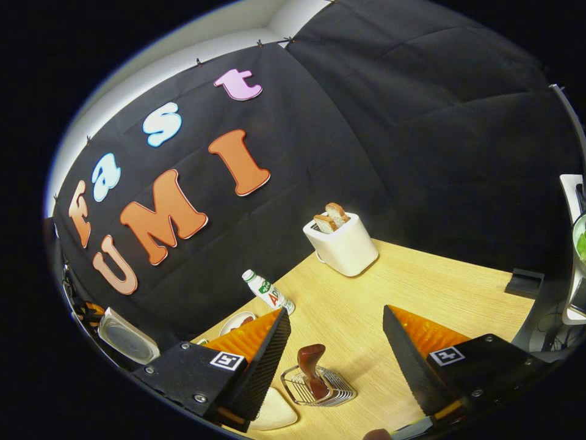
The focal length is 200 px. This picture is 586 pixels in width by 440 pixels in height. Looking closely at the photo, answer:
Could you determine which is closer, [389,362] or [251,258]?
[389,362]

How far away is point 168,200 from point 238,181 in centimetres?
32.4

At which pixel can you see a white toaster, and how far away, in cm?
(341,244), 45.3 cm

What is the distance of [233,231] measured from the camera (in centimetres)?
79.2

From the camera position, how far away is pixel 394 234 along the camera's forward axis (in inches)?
38.66

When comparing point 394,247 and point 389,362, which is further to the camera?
point 394,247

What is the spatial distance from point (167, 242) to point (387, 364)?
2.862 feet

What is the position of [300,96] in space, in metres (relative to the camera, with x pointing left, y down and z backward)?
(0.001, -0.670, -0.766)

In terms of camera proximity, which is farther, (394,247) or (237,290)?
(237,290)

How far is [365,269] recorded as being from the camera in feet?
1.603

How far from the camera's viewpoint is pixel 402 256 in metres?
0.429

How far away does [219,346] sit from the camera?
0.281 ft

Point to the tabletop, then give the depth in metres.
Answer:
(428, 287), 0.295 metres

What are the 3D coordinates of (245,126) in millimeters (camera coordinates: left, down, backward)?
(228, -455, -750)

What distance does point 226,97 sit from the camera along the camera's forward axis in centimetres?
69.7

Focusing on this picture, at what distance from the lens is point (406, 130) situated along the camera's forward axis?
57.9 cm

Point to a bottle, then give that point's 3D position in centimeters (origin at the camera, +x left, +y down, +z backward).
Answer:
(269, 293), at (7.2, 22.6, -49.9)

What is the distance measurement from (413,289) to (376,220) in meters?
0.677

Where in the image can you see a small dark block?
(524, 282)

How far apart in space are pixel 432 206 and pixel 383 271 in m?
0.493

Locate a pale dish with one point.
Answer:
[272, 412]

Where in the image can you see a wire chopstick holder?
(318, 386)

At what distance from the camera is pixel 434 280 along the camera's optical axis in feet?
0.969
